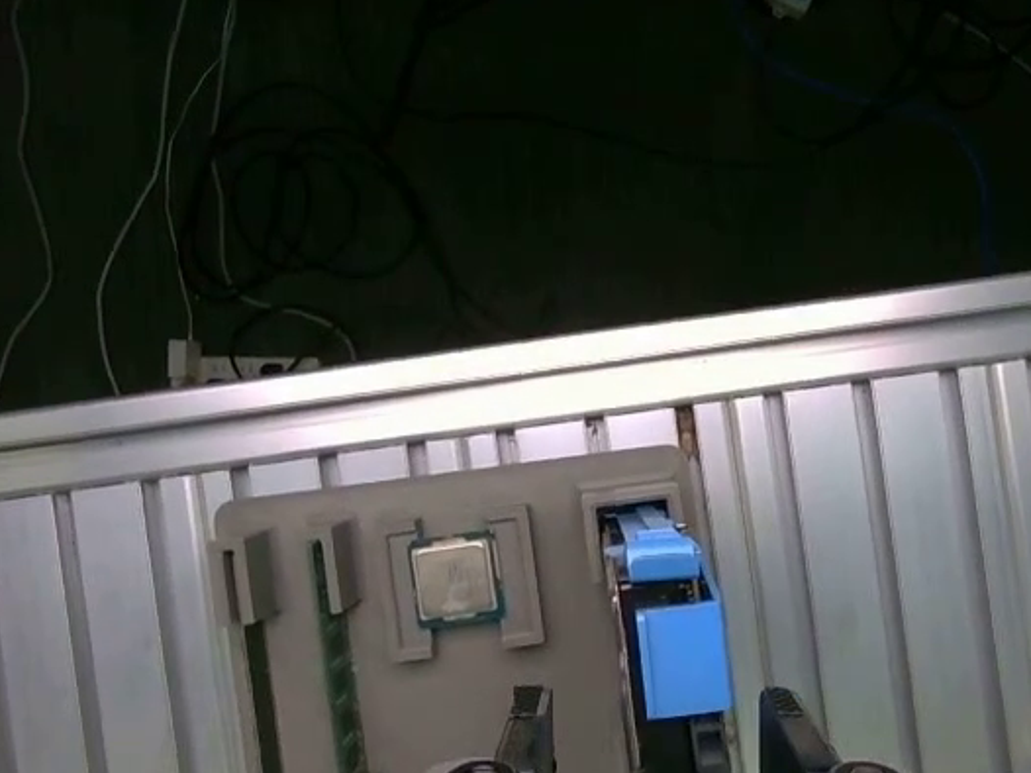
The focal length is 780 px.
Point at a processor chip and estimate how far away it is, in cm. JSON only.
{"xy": [451, 569], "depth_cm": 32.2}
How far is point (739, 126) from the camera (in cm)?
118.3
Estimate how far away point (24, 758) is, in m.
0.34
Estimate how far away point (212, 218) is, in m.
1.19
